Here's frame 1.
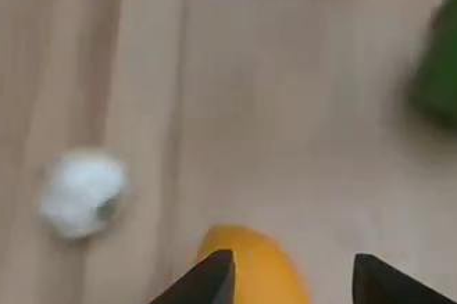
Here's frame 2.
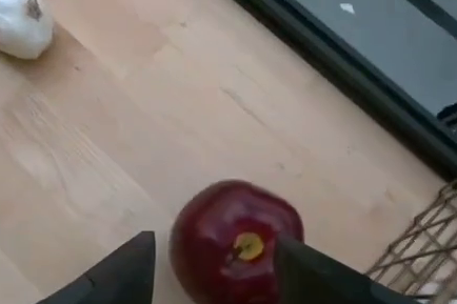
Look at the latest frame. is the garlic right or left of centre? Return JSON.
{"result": "left"}
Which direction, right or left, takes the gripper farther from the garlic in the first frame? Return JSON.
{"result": "right"}
